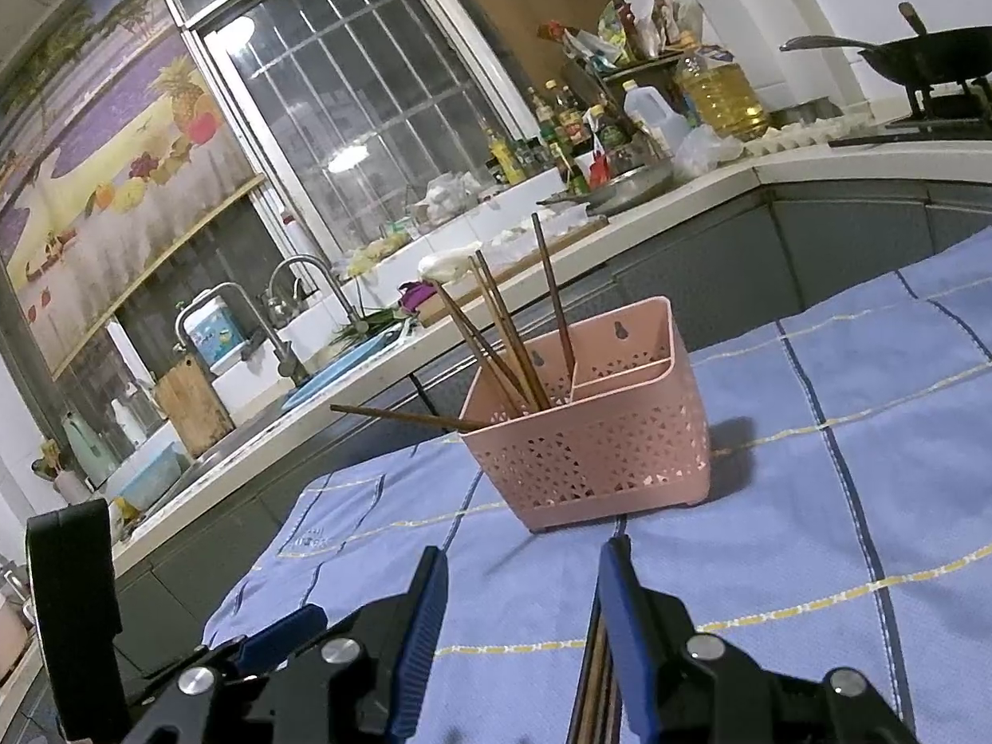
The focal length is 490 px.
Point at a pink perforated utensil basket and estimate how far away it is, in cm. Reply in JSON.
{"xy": [623, 440], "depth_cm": 30.9}
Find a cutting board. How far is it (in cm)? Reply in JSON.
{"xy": [189, 400], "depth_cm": 119.2}
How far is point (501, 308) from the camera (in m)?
0.405
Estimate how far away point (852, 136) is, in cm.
56.6
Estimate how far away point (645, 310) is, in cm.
34.6
